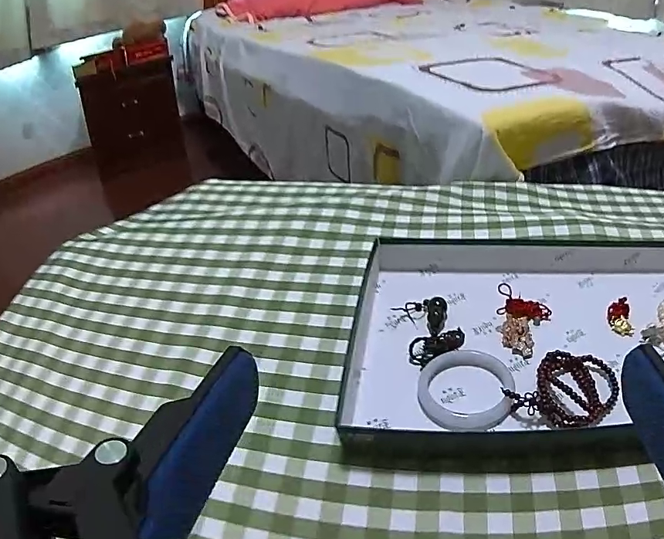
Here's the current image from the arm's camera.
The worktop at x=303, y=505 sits 10.8 in from the camera.
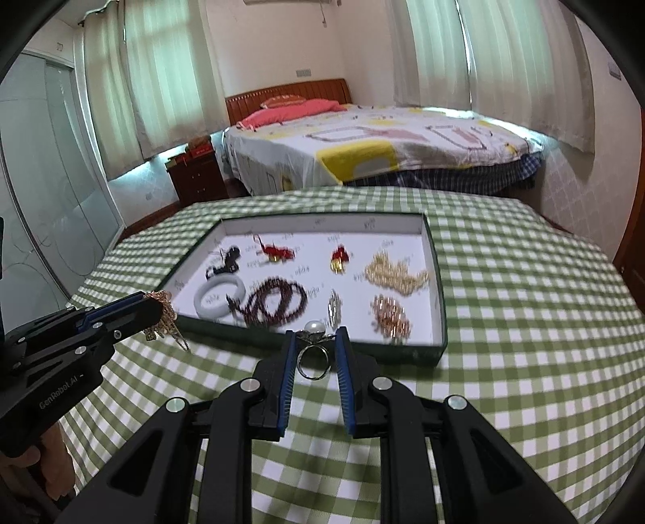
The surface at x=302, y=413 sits 6.9 in from the camera.
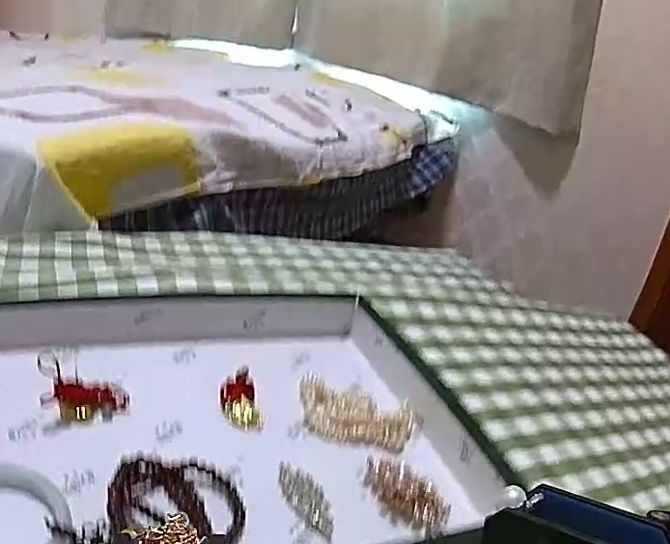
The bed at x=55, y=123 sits 24.1 in from the camera.
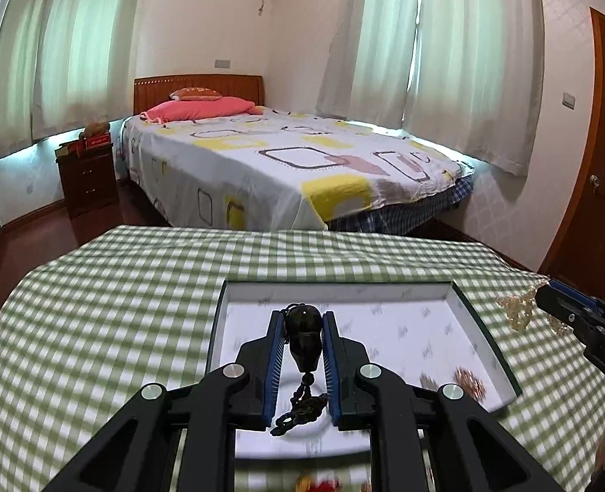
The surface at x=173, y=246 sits 16.7 in from the camera.
